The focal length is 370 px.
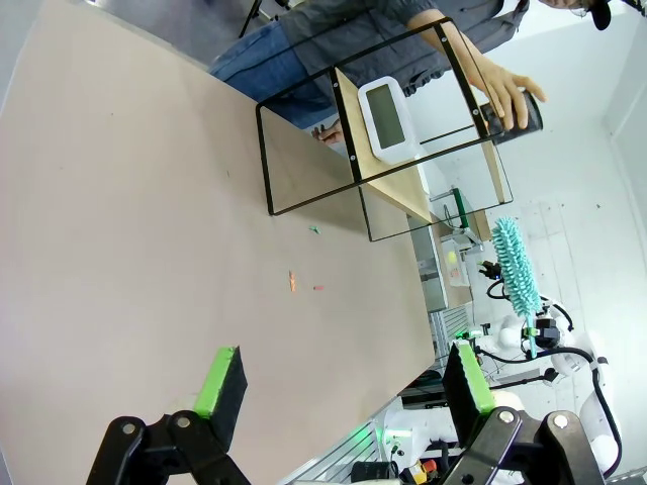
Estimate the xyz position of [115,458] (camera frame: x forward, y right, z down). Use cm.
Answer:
(7.3, -5.4, 5.4)

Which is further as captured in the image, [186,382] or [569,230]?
[569,230]

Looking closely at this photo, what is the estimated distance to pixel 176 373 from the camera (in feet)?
1.132

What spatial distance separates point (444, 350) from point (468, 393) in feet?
6.769

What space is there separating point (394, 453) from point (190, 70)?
3.480ft

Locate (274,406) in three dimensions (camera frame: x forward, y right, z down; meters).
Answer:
(0.459, -0.066, 0.214)

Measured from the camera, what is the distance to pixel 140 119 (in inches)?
14.88

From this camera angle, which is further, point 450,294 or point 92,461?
point 450,294

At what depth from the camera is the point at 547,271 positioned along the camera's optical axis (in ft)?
10.245

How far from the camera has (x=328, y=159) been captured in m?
0.811

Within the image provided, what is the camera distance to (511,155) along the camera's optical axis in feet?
11.038

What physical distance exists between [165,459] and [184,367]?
297mm

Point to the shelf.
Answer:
(404, 186)

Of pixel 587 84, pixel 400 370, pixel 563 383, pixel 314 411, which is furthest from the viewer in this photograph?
pixel 563 383

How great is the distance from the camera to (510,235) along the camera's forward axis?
882mm

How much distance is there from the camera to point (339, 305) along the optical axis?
68.4cm

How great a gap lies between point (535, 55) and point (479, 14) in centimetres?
182.2

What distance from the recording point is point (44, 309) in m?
0.242
